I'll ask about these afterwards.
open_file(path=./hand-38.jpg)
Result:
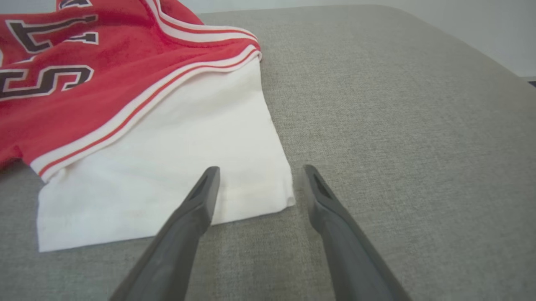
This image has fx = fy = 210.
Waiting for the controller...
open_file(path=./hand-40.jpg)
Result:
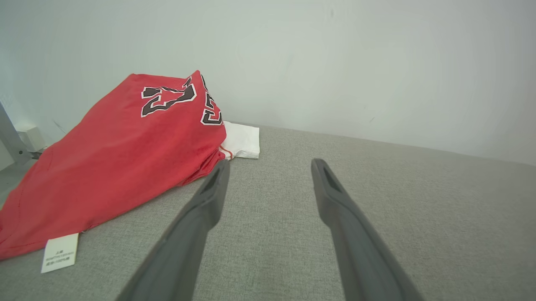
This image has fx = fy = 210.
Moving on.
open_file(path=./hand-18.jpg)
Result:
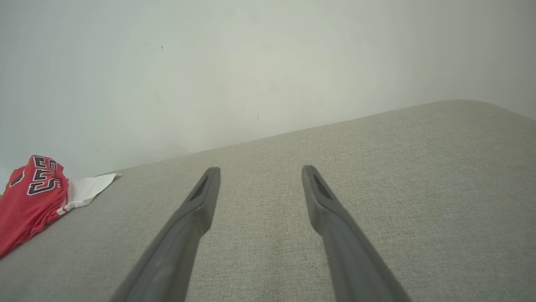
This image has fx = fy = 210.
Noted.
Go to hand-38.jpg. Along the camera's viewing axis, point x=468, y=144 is 13 centimetres out.
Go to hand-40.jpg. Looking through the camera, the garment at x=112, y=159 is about 23 centimetres away.
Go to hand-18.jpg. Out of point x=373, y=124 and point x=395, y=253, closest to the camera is point x=395, y=253.
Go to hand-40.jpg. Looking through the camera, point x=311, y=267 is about 20 centimetres away.
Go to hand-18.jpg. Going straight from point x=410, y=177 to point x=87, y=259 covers 43 centimetres.
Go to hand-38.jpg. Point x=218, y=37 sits 19 centimetres from the camera.
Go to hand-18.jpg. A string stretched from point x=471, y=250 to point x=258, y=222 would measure 20 centimetres.
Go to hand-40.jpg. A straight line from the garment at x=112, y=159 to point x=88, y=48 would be 56 centimetres long.
